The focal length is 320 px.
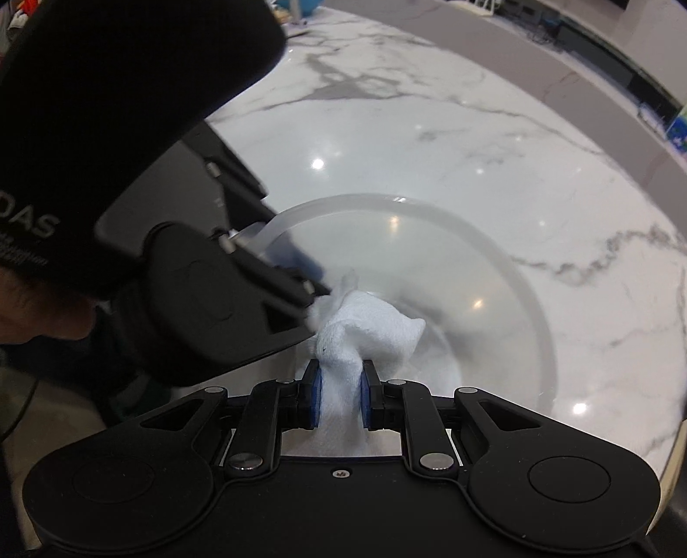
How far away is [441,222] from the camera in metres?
0.159

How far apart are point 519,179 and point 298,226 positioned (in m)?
0.249

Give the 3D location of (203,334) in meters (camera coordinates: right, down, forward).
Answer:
(-0.030, 0.012, 0.065)

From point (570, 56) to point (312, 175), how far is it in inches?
59.41

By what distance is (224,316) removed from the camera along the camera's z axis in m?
0.077

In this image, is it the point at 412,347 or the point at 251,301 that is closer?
the point at 251,301

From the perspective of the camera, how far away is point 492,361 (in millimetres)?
196

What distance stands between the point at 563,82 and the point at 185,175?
1434mm

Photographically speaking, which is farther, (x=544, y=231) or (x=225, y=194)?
(x=544, y=231)

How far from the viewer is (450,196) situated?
263 millimetres

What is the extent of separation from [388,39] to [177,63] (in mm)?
564

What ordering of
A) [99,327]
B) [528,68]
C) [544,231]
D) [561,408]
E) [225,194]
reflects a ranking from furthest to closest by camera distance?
1. [528,68]
2. [99,327]
3. [544,231]
4. [561,408]
5. [225,194]

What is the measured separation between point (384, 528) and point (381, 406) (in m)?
0.056

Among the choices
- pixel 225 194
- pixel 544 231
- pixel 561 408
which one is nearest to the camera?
pixel 225 194

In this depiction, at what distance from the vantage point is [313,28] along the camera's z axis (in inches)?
17.82

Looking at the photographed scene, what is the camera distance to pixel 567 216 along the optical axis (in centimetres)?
26.8

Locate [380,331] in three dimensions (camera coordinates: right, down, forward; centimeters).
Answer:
(1.6, 2.2, 13.4)

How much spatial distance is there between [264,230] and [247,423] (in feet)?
0.318

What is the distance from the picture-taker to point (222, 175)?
0.128m

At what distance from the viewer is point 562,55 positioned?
0.884 meters

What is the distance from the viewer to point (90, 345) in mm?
336

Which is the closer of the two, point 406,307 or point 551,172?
point 406,307

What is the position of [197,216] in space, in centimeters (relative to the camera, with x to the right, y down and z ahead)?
(-4.4, -1.9, 9.0)
